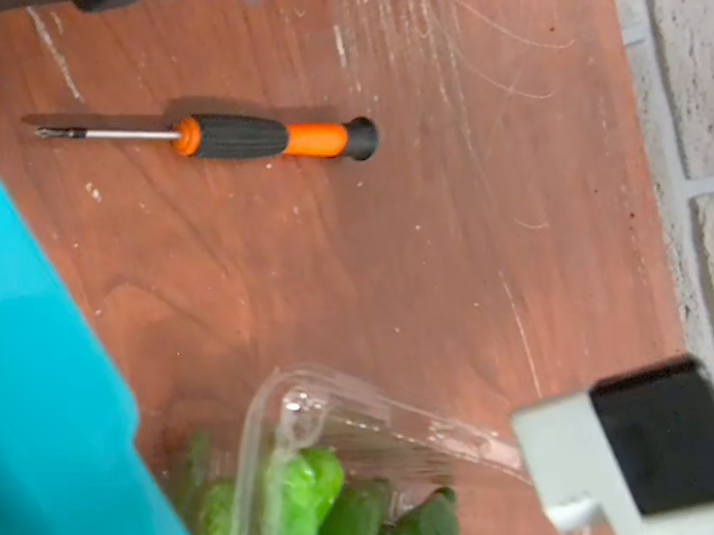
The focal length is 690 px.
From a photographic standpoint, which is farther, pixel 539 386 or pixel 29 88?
pixel 539 386

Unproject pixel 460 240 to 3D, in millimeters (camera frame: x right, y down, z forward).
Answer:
(43, -12, 349)

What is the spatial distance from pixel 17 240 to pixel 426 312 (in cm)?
26.3

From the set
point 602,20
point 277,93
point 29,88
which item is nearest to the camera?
point 29,88

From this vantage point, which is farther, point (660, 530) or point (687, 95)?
point (687, 95)

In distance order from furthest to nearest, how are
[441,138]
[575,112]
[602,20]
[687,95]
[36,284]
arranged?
[687,95] → [602,20] → [575,112] → [441,138] → [36,284]

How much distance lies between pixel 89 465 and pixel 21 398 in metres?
0.011

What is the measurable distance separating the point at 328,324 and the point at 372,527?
2.68 inches

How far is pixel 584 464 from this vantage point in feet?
0.671

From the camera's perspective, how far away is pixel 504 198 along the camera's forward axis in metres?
0.389

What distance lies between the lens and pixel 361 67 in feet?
0.979

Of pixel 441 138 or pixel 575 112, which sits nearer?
pixel 441 138

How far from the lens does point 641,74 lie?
1.995 ft

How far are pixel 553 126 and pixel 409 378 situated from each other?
0.206 metres

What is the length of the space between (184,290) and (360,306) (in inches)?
3.53

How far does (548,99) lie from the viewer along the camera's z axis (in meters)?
0.447

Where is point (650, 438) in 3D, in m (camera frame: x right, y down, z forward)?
(0.069, 0.040, 0.202)

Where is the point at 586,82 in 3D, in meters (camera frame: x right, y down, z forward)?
(0.136, -0.110, 0.496)

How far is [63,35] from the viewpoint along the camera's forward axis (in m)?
0.181

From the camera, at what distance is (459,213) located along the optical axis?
349 millimetres

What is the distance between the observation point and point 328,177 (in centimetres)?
27.4

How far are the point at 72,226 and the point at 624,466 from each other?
0.154 metres

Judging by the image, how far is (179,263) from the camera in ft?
0.684
